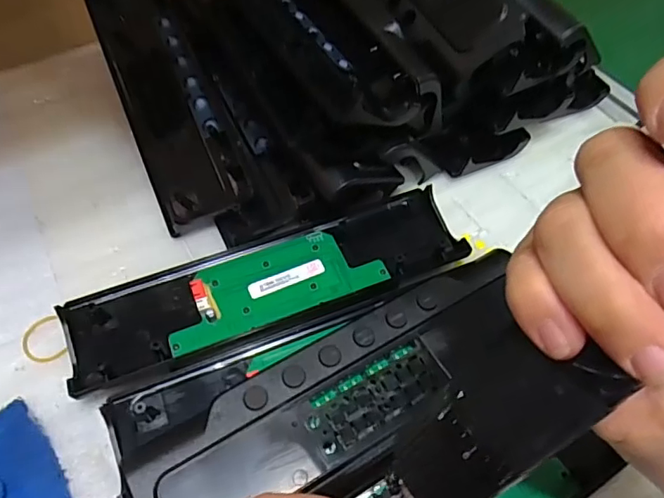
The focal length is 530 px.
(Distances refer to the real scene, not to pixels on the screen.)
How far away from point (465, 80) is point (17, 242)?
323 millimetres

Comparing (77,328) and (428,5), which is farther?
(428,5)

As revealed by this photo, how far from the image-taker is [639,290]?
120 millimetres

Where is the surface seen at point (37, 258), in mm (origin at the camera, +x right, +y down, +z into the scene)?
(-194, 6, 345)

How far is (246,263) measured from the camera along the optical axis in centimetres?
33.4

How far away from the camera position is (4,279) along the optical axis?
334 mm

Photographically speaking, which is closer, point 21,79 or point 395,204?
point 395,204

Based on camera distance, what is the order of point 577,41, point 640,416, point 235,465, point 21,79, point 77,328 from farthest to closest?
point 21,79 > point 577,41 > point 77,328 > point 235,465 > point 640,416

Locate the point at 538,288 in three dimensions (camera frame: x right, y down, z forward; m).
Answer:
(0.054, 0.010, 0.136)

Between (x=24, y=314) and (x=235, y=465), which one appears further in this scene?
(x=24, y=314)

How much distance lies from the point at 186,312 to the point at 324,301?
86 millimetres

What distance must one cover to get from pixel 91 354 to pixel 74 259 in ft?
0.242

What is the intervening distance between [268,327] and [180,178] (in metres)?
0.133

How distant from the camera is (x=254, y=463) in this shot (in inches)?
9.61

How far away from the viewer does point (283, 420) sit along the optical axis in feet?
0.842

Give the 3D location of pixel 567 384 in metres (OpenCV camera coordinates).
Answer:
(0.062, 0.035, 0.137)

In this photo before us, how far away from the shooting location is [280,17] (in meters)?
0.375

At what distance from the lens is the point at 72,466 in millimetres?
275

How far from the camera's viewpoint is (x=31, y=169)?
0.390m

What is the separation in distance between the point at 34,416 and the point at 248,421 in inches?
4.98

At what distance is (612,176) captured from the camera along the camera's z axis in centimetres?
12.8

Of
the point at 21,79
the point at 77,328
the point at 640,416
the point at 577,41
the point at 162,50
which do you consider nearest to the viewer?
the point at 640,416

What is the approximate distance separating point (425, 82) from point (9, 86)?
0.358m
